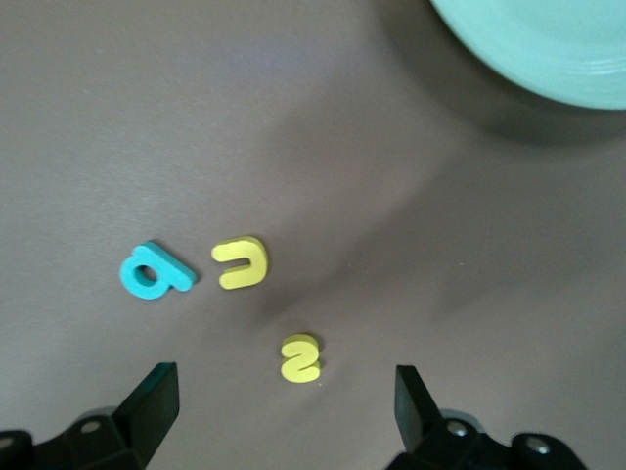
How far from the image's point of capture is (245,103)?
6.83 inches

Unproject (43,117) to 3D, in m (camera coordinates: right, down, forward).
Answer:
(-0.126, -0.055, 0.173)

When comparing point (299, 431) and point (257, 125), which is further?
point (299, 431)

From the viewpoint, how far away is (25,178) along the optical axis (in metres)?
0.18

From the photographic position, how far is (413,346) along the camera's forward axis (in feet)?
0.68

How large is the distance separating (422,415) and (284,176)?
11.7cm

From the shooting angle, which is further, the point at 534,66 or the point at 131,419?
the point at 534,66

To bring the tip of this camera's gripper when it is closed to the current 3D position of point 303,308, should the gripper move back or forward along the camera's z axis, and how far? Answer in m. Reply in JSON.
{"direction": "forward", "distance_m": 0.036}

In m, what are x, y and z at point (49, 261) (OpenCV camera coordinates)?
(-0.135, 0.013, 0.190)

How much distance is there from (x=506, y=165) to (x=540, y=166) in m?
0.02

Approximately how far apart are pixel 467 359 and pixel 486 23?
0.549 ft

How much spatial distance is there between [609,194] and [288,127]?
0.534ft

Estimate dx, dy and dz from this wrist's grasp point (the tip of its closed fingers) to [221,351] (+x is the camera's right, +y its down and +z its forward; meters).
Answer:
(-0.040, 0.002, 0.040)

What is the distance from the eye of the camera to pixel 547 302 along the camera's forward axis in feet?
0.66

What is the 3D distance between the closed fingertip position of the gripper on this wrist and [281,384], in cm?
5.2

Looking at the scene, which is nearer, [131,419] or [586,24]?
[131,419]

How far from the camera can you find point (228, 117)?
175 millimetres

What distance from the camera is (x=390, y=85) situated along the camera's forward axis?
0.566 ft

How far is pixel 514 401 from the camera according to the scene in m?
0.22

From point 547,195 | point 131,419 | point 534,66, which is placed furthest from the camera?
point 547,195

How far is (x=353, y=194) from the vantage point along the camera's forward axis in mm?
185

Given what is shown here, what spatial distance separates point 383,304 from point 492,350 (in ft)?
0.22

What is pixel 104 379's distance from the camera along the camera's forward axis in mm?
207

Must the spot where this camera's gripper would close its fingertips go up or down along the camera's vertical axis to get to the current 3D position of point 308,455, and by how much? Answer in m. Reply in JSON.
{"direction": "down", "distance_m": 0.070}

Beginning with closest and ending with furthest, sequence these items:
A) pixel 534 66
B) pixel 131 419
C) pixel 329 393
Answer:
pixel 131 419 → pixel 534 66 → pixel 329 393

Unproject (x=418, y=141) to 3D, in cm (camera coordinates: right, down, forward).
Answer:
(4.9, -4.5, 17.9)

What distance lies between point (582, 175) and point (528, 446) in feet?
0.47
